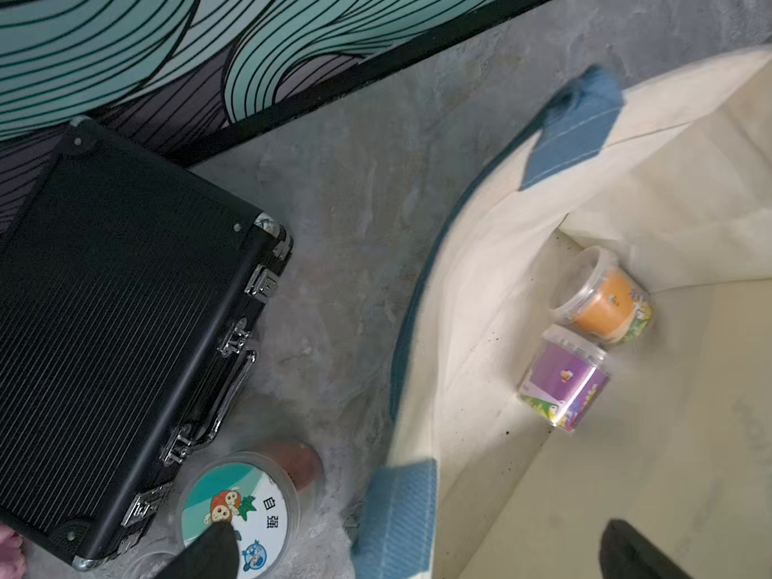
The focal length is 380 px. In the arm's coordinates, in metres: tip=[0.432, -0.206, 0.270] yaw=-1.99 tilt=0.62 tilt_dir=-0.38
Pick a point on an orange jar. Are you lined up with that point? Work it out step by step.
Orange jar: at (600, 304)
Where the gripper would land if lowered vertically: (420, 491)
Offset right in the picture ≈ 0.142 m
Offset up in the picture ≈ 0.092 m
Picture right, in the arm's axes = (cos(yaw), sin(yaw)) = (cos(-1.99), sin(-1.99)) = (-0.407, -0.913)
Picture up, in the arm's axes = (-sin(yaw), cos(yaw)) = (0.913, -0.407)
Move = offset right × picture right + offset up × picture up = 0.142 × (-0.407, -0.913) + 0.092 × (0.913, -0.407) = (0.026, -0.167) m
New position = tip + move = (0.432, -0.206) + (0.026, -0.167) = (0.458, -0.373) m
Distance to move = √(0.026² + (-0.167)²) = 0.169 m
Lined up (within 0.02 m)? 0.169 ≥ 0.02, so no
